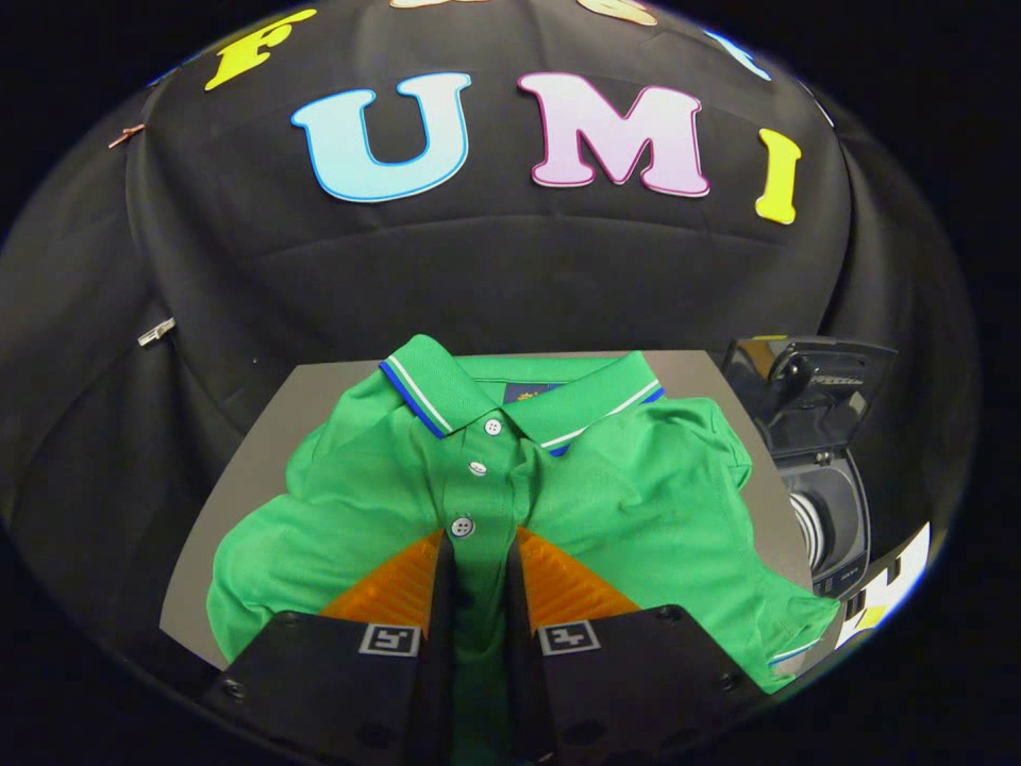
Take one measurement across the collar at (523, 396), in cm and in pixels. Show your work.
Physical span ≈ 13.7 cm
Opposite edges: (396, 387), (630, 405)
Span in the image = √((630 - 396)² + (405 - 387)²) = 235 px
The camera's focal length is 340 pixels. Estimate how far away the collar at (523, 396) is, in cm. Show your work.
Depth = focal length × physical span / span in the image = 340 × 13.7 / 235 = 19.8 cm
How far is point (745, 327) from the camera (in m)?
0.724
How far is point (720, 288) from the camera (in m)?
0.651
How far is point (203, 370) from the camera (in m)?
0.685
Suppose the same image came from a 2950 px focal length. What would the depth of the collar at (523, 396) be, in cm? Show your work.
Depth = focal length × physical span / span in the image = 2950 × 13.7 / 235 = 172.0 cm
